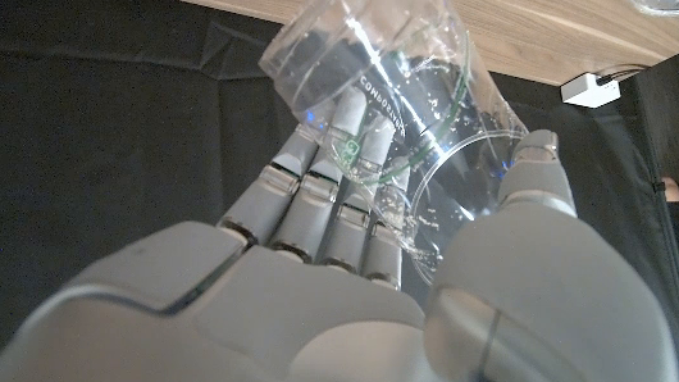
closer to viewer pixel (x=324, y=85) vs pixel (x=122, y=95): Pixel (x=324, y=85)
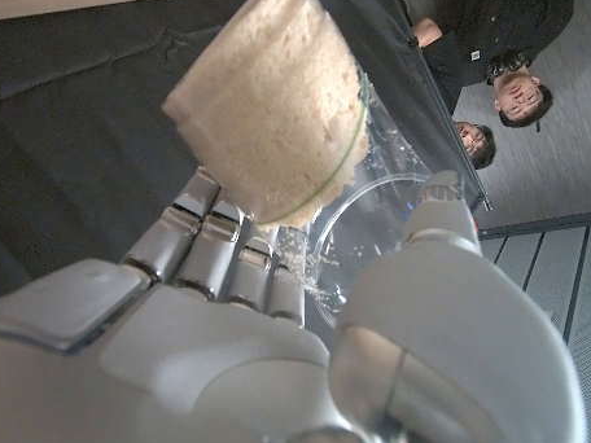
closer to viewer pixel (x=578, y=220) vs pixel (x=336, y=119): Pixel (x=336, y=119)
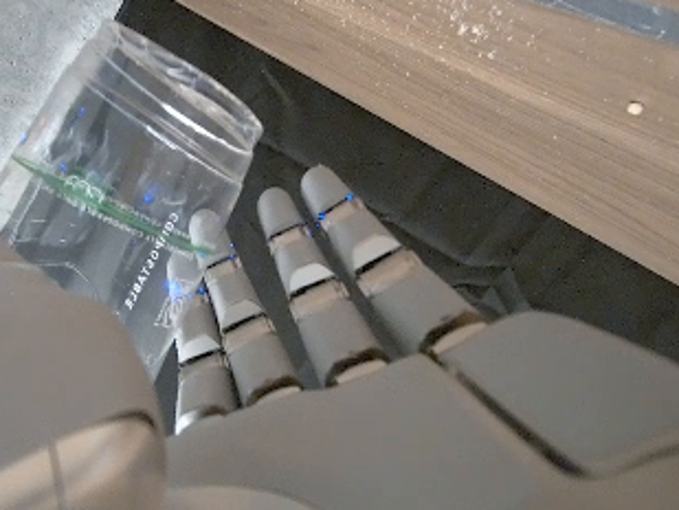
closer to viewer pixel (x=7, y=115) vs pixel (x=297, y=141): Pixel (x=297, y=141)
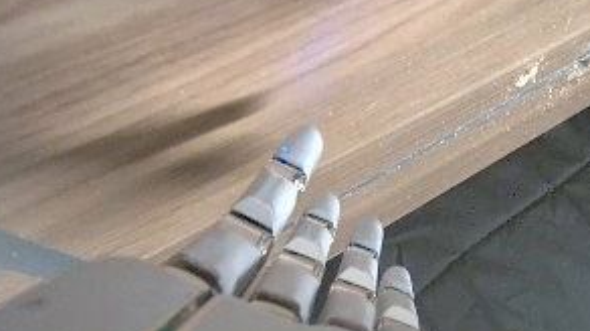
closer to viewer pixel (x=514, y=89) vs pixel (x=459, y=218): Pixel (x=514, y=89)
